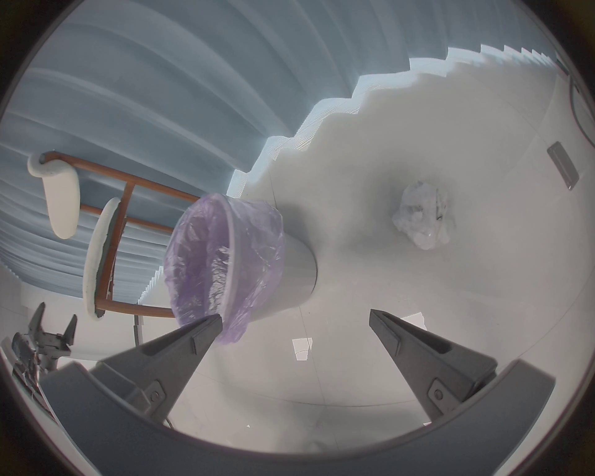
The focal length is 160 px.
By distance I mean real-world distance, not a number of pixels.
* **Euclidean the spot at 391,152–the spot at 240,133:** 46.0 cm
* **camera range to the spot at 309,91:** 40.0 cm
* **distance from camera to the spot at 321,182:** 41.5 cm
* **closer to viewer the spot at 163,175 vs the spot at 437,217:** the spot at 437,217
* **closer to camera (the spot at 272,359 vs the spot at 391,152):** the spot at 391,152
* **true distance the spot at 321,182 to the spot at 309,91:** 32.1 cm
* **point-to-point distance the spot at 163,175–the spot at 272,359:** 69.2 cm
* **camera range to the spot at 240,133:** 45.8 cm
